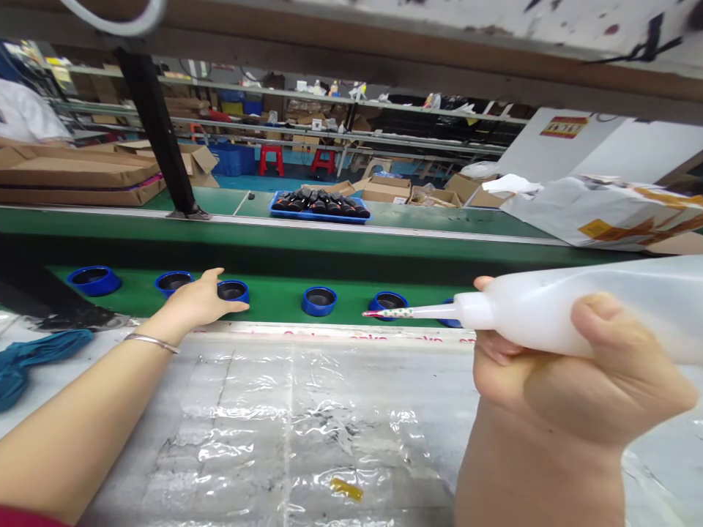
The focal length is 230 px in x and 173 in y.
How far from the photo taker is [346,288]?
587mm

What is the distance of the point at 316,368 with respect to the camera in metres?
0.308

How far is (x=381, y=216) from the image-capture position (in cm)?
85.9

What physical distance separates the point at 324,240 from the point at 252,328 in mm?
393

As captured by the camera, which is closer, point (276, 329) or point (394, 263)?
point (276, 329)

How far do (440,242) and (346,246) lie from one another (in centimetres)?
27.5

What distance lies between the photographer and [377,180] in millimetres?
2370

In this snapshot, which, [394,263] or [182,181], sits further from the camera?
[394,263]

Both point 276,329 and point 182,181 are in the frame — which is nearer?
point 276,329

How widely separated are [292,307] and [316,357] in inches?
5.89

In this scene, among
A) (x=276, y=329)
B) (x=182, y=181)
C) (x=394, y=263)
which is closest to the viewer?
(x=276, y=329)

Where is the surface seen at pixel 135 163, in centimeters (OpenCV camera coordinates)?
(-70.7, -44.1, 65.3)

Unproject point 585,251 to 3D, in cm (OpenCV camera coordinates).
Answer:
(79.2, -5.2, 96.1)

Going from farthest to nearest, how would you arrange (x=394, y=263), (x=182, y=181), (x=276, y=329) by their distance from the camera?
(x=394, y=263)
(x=182, y=181)
(x=276, y=329)

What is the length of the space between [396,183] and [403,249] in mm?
1980

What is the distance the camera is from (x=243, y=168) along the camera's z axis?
317.7 cm

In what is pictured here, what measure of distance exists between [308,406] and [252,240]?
0.530 m

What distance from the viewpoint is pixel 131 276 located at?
0.377 metres

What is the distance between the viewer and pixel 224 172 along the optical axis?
9.636 feet

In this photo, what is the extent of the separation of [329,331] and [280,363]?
102 millimetres

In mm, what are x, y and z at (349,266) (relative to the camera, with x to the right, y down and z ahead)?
(-8, 12, 683)

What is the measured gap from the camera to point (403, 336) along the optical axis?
40.6 cm

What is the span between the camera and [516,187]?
116.6cm
